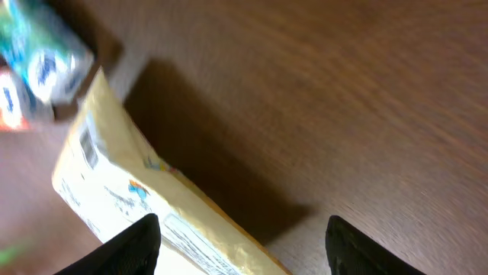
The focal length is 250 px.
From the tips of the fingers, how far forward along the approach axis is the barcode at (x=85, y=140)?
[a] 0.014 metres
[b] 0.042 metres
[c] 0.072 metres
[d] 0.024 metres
[c]
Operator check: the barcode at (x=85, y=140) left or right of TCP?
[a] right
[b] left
[b]
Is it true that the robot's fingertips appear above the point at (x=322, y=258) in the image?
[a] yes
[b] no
[a]
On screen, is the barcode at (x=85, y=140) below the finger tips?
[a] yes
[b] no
[b]
